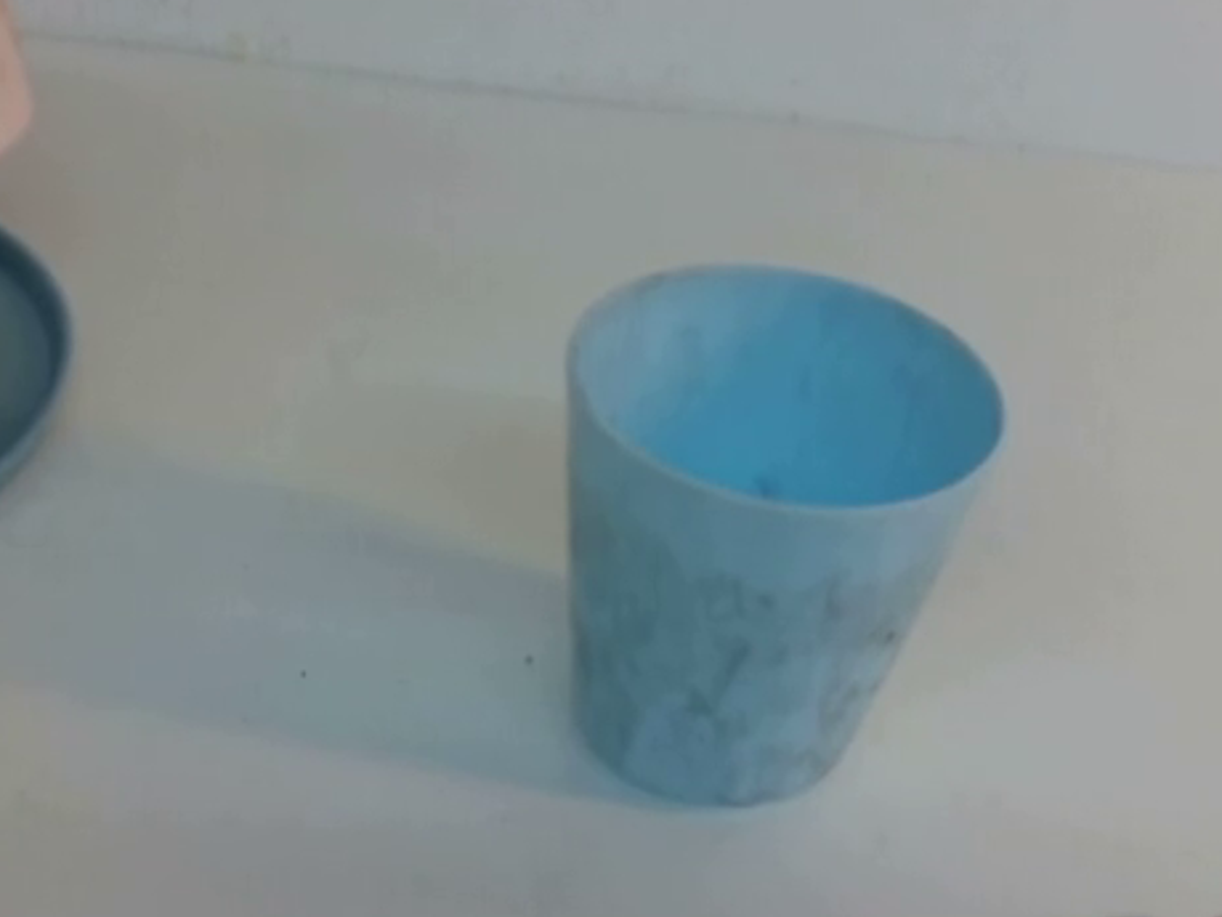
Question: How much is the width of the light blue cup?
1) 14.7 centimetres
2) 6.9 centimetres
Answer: 2) 6.9 centimetres

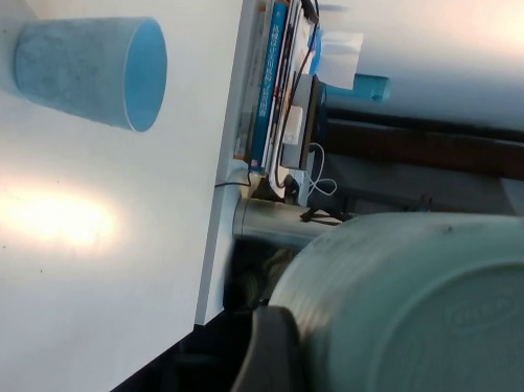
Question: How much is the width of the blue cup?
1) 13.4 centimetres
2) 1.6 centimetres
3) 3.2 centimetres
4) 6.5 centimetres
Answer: 4) 6.5 centimetres

